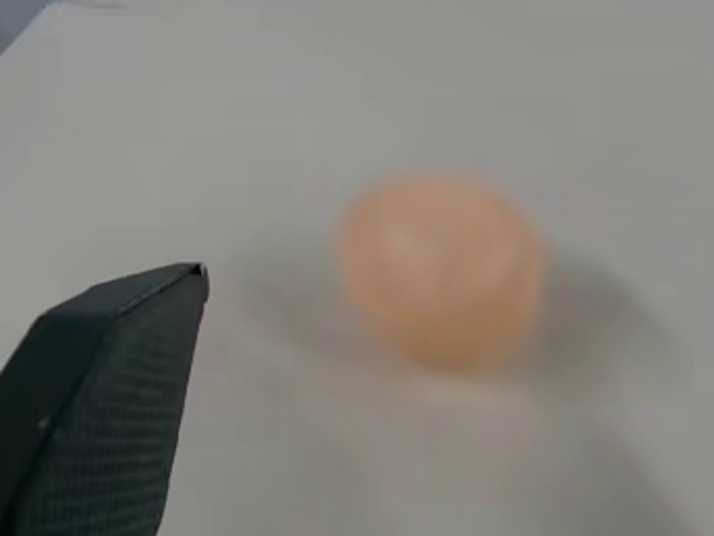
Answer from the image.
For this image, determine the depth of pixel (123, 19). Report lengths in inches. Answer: 16.3
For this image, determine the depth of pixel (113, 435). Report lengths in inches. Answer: 3.0
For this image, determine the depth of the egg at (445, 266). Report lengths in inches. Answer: 6.8
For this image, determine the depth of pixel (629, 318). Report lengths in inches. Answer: 7.6
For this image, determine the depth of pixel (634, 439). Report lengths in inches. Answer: 6.3
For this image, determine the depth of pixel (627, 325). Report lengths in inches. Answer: 7.5
